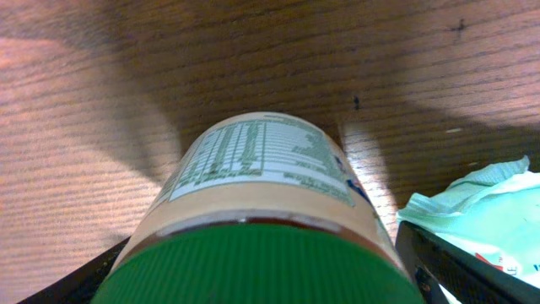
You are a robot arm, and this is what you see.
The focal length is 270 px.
1. Could you tell me the side and height adjustment to line the gripper up with the pale green plastic packet?
right by 72 mm / up by 14 mm
